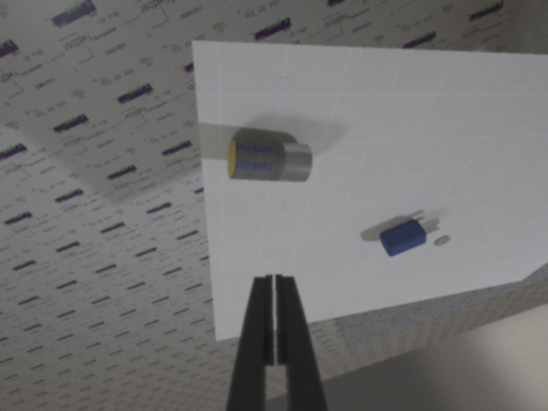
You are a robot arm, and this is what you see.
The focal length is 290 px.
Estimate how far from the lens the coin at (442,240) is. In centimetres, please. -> 35.9
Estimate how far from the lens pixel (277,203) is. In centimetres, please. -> 24.4
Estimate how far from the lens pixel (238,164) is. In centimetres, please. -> 17.2
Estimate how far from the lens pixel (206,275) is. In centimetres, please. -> 148.9
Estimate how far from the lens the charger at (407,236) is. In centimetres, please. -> 29.7
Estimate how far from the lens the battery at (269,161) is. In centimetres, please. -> 17.8
